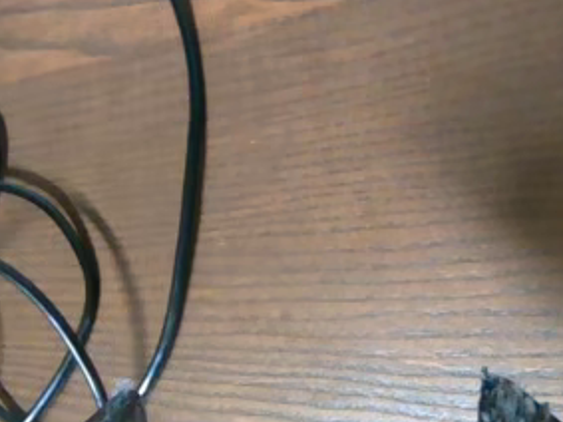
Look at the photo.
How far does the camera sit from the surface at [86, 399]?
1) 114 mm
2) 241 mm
2

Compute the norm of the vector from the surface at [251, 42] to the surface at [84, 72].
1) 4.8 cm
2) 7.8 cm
2

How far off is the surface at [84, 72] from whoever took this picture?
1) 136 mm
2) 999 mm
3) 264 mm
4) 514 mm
3

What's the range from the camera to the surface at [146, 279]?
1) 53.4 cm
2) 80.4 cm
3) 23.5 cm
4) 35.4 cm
3

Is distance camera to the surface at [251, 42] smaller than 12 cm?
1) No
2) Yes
1

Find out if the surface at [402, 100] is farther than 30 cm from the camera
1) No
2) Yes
1

